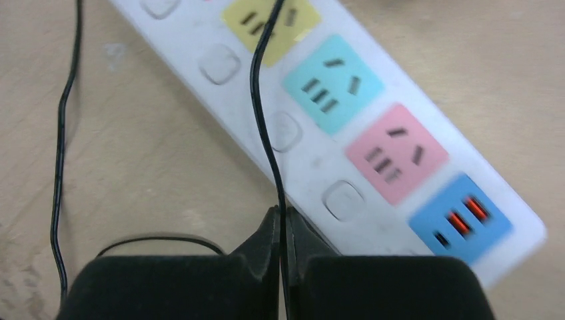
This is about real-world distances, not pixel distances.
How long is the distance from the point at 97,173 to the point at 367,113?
156 millimetres

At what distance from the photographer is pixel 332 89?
0.431 feet

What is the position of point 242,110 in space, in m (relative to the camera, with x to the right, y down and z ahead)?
(-0.021, -0.025, 0.136)

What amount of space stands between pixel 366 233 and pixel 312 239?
0.142 feet

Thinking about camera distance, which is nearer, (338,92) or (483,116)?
(338,92)

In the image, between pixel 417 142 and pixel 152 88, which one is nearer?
pixel 417 142

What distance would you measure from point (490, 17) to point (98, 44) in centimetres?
21.9

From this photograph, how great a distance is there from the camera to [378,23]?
156mm

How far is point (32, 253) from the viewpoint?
0.174 m

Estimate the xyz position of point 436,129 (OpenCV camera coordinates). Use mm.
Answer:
(67, -16, 130)

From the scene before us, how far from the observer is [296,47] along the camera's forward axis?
0.431ft

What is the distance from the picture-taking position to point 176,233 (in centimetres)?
16.7

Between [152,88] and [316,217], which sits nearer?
[316,217]

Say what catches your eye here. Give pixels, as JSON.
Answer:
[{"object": "thin black cable", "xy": [259, 114]}]

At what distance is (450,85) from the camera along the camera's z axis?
0.154 meters

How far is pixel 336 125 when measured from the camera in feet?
0.434

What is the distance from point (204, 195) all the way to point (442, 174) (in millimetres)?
123

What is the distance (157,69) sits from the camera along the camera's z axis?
0.166 m
